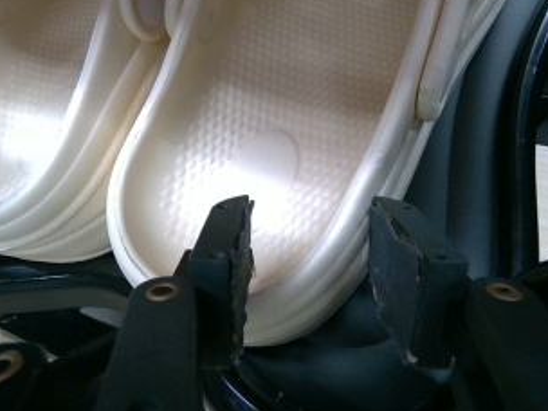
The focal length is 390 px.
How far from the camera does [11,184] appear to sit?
0.502 feet

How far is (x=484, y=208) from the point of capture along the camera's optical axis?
15.0cm

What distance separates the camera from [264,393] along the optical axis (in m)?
0.126

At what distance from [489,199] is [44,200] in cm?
16.3

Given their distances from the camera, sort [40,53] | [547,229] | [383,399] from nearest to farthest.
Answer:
[383,399] < [40,53] < [547,229]

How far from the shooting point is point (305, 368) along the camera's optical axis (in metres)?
0.128

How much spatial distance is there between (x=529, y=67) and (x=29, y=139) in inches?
8.22

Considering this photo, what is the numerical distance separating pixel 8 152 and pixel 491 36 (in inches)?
8.45

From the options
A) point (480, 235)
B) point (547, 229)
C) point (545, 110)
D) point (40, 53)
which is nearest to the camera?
point (480, 235)

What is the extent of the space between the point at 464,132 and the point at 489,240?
1.85 inches

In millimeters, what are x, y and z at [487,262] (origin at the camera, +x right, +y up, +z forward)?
(78, -21, 142)

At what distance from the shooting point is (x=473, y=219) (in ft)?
0.491

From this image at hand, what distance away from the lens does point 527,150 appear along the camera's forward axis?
15.0cm

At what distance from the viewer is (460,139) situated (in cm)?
16.2

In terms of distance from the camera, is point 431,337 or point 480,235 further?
point 480,235

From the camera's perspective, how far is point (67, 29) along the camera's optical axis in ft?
0.566

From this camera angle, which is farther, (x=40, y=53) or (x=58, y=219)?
(x=40, y=53)

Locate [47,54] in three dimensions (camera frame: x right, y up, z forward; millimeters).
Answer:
(-99, 66, 170)

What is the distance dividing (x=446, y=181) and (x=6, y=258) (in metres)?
0.185

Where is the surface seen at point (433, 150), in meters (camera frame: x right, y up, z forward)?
(0.067, 0.023, 0.163)

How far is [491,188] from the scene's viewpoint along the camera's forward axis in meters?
0.152

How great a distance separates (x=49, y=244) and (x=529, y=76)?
0.664ft

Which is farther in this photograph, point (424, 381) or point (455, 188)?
point (455, 188)
